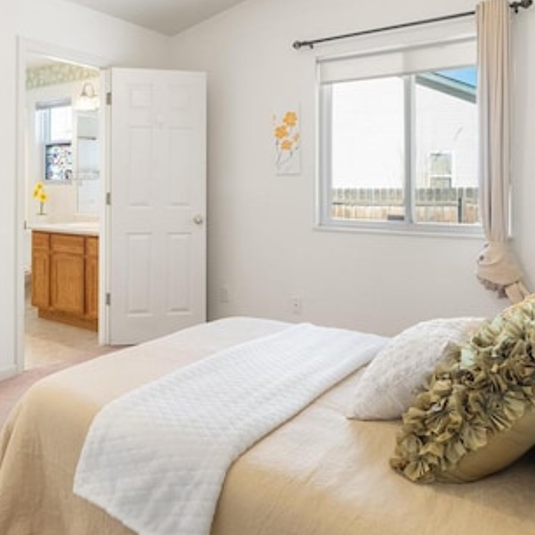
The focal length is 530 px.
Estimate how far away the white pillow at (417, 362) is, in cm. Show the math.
Edge pixels: (347, 415), (484, 320)
Physical size ≈ 42.6 cm
Size in pixels = sqrt((484 - 347)^2 + (415 - 320)^2) = 167 px
Depth = focal length * physical size / size in pixels = 530 * 42.6 / 167 = 135.2 cm
